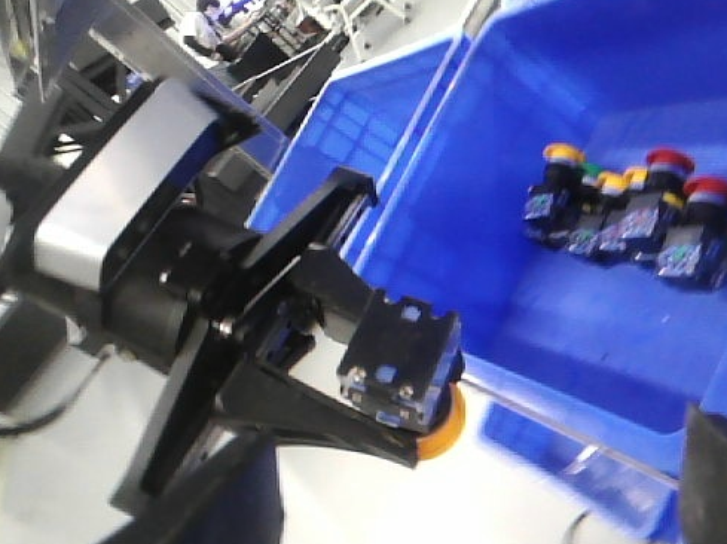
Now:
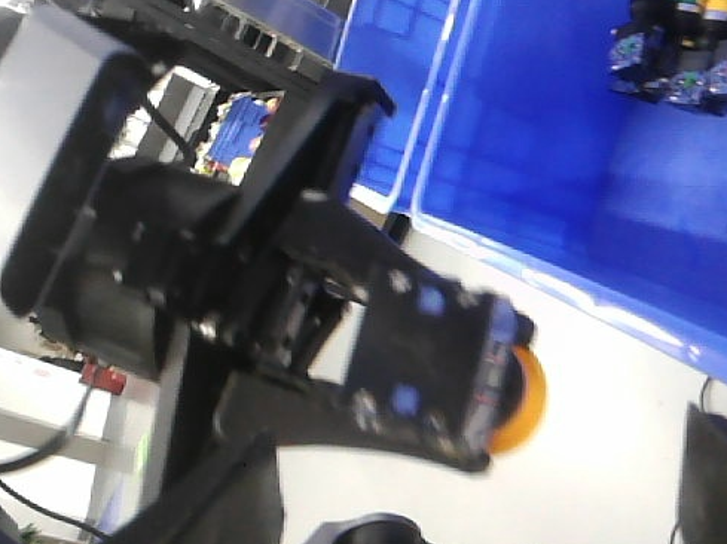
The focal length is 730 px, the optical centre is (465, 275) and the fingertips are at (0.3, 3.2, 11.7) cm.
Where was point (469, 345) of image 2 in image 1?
[434, 345]
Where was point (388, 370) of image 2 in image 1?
[376, 355]
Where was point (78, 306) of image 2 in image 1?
[115, 300]
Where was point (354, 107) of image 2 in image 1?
[351, 195]
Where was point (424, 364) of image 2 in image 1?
[402, 352]
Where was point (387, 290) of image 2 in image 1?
[381, 303]
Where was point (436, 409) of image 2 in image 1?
[407, 382]
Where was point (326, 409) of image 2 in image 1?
[304, 398]
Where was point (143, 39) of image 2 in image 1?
[230, 116]
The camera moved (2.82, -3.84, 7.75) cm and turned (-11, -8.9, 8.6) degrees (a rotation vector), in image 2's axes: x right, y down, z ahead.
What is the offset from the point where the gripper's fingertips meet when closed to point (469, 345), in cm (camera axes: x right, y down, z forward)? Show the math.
Match in image 1: (434, 345)
Lens distortion: small
Corrected for the turn = (434, 345) rotated by (11, 8.9, -8.6) degrees = (548, 200)
Parallax in y = 200 - 345 = -145 px
Pixels from centre = 200 - 275 = -75 px
Depth = (focal length · move down - pixels from centre · move ahead) / parallax = (730 · (-3.84) - (-75) · 7.75) / (-145) = (-2803.2 - (-581.25)) / (-145) = -2221.95 / (-145) = 15.3 cm
Right of the camera = (x - centre x) · depth / focal length = (469 - 465) · 15.3 / 730 = 0.1 cm
Down from the camera = (y - centre y) · depth / focal length = (345 - 275) · 15.3 / 730 = 1.5 cm
From the fingertips = (right, down, depth) - fingertips = (0.1, 1.5, 15.3) - (0.3, 3.2, 11.7) = (-0.2, -1.7, 3.6) cm
Would the fingertips close on that exact spot? no
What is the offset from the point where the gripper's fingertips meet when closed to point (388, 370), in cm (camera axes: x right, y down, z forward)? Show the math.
Match in image 1: (376, 355)
Lens distortion: small
Corrected for the turn = (376, 355) rotated by (11, 8.9, -8.6) degrees = (492, 218)
Parallax in y = 218 - 370 = -152 px
Pixels from centre = 218 - 275 = -57 px
Depth = (focal length · move down - pixels from centre · move ahead) / parallax = (730 · (-3.84) - (-57) · 7.75) / (-152) = (-2803.2 - (-441.75)) / (-152) = -2361.45 / (-152) = 15.5 cm
Right of the camera = (x - centre x) · depth / focal length = (388 - 465) · 15.5 / 730 = -1.6 cm
Down from the camera = (y - centre y) · depth / focal length = (370 - 275) · 15.5 / 730 = 2.0 cm
From the fingertips = (right, down, depth) - fingertips = (-1.6, 2.0, 15.5) - (0.3, 3.2, 11.7) = (-1.9, -1.2, 3.8) cm
Would the fingertips close on that exact spot? no
